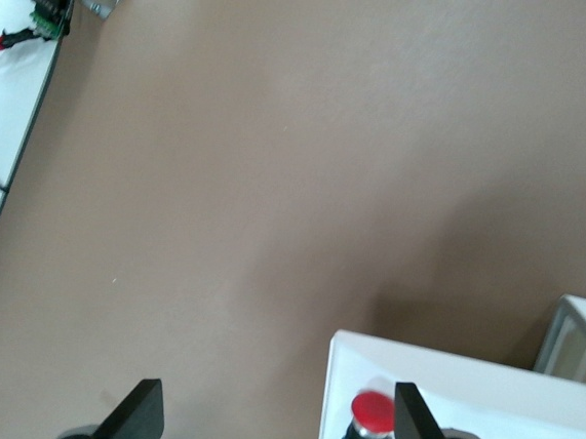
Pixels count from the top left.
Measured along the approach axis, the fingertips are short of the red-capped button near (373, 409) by 13.7 cm.
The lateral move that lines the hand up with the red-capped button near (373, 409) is 6.3 cm right.
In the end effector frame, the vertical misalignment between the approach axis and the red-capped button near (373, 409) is 8.4 cm down.
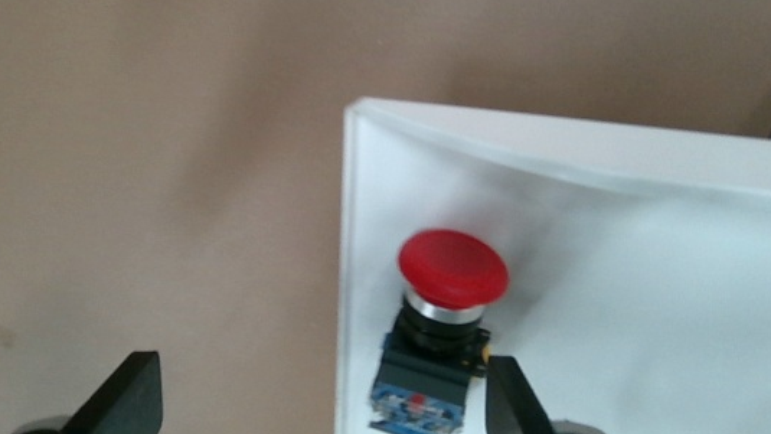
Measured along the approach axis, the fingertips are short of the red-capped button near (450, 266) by 3.5 cm.
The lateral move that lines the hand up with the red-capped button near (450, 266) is 4.1 cm right.
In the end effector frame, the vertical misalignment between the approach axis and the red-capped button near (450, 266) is 2.1 cm up.
